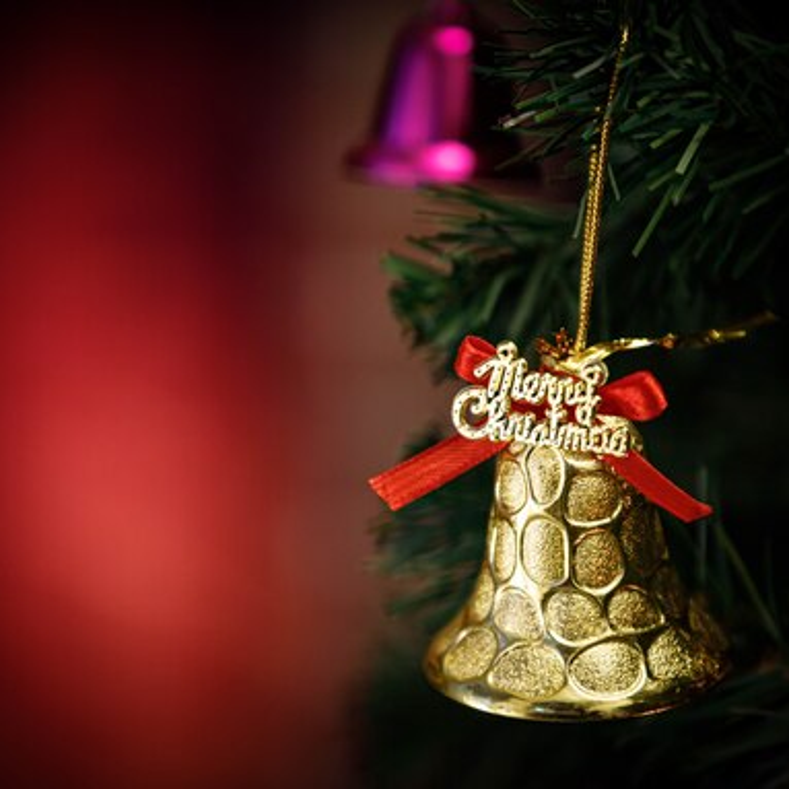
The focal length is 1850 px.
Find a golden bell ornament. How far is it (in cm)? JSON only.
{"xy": [573, 602], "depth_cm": 32.3}
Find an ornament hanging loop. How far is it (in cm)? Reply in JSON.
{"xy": [598, 196], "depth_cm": 30.2}
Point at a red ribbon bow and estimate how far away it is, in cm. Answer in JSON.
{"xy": [476, 452], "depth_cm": 31.9}
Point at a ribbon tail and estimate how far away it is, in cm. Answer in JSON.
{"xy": [431, 468], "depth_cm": 31.8}
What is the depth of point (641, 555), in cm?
32.8
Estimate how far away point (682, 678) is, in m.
0.32
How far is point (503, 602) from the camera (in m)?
0.33
